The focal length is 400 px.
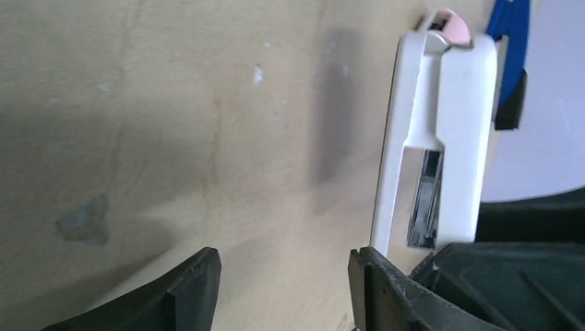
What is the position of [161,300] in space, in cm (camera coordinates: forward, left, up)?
(9.1, 3.0, -3.1)

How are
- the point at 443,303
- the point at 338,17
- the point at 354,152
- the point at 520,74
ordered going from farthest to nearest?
the point at 520,74, the point at 354,152, the point at 338,17, the point at 443,303

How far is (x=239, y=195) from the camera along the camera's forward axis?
0.18 metres

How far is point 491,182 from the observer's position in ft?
2.47

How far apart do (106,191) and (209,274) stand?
41mm

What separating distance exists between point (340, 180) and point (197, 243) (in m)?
0.11

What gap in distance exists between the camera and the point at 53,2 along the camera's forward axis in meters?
0.10

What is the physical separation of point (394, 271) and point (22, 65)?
11.1 cm

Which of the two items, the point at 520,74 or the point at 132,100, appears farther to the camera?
the point at 520,74

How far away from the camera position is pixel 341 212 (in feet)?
0.88

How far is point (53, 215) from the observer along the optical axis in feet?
0.37

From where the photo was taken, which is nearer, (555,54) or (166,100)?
(166,100)

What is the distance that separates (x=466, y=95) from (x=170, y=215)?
0.12 meters

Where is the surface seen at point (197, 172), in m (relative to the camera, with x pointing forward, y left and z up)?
(0.154, 0.036, -0.003)

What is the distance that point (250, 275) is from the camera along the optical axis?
20.1cm

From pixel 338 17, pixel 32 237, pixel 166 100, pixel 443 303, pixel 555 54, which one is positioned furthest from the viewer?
pixel 555 54

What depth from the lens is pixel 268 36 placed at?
0.17 meters

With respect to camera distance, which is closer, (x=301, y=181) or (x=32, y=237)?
(x=32, y=237)

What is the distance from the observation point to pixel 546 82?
67.6cm

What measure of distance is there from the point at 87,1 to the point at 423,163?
13.5cm

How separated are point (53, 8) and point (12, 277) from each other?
7.2cm

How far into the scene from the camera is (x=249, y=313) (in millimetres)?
210

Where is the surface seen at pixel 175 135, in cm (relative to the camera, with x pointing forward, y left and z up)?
(14.1, 4.1, 1.0)
